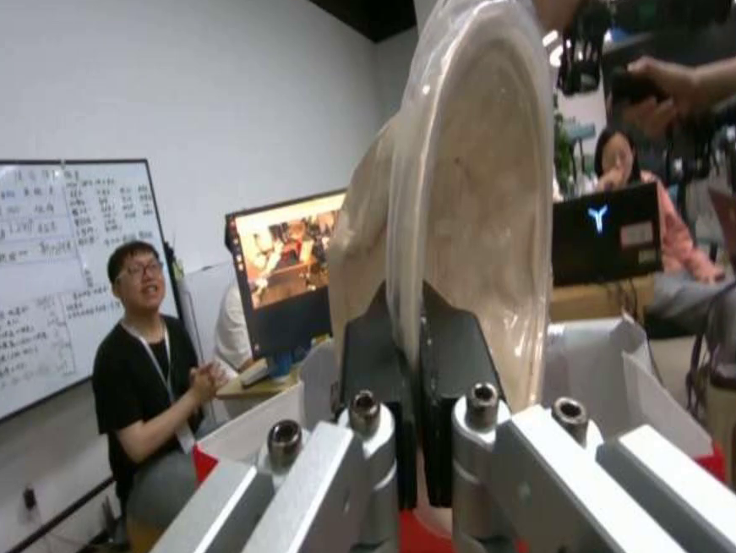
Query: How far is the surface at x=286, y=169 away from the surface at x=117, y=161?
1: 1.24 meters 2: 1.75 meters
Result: 2: 1.75 meters
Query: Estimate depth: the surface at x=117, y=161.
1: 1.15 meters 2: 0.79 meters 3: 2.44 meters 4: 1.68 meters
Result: 3: 2.44 meters
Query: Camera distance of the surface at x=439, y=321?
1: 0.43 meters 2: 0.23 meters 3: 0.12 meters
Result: 3: 0.12 meters
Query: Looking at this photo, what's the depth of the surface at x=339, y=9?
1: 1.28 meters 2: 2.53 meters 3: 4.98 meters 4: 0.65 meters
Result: 3: 4.98 meters
